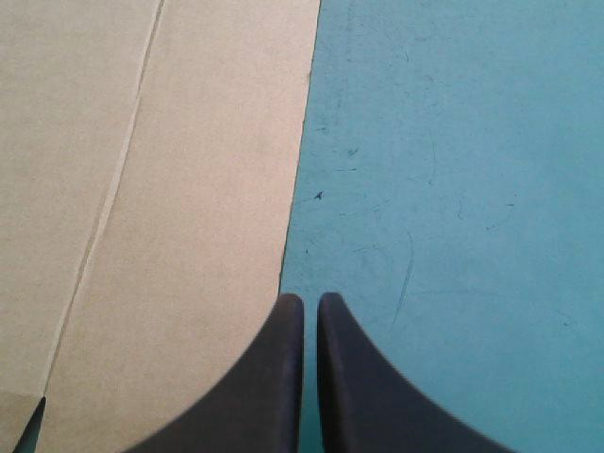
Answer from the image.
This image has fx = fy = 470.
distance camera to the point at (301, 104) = 0.274 meters
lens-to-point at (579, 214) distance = 0.246 meters
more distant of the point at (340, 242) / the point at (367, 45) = The point at (367, 45)
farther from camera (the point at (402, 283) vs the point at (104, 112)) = The point at (104, 112)
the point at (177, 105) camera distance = 0.274 meters
